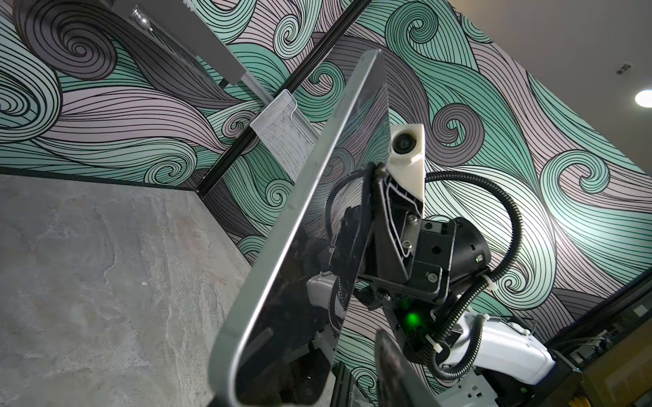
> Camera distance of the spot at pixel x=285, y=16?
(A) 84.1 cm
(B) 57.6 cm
(B)
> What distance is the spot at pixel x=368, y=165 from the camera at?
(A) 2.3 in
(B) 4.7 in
(B)
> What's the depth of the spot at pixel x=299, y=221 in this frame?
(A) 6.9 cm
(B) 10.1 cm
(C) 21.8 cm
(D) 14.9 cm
(A)
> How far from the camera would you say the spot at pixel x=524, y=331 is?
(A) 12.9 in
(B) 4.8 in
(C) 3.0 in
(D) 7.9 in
(A)
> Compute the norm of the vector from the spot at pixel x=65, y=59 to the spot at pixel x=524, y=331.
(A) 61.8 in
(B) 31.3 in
(B)
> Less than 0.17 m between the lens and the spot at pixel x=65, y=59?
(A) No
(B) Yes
(A)
